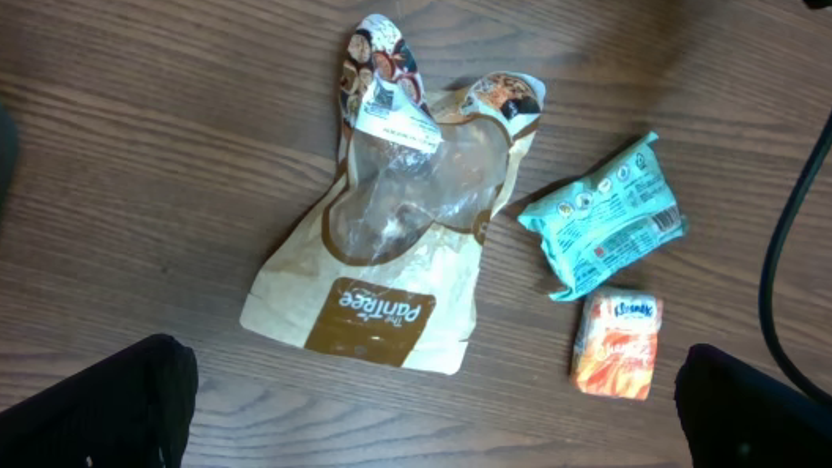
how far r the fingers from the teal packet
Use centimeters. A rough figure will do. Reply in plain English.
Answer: 28 cm, roughly.
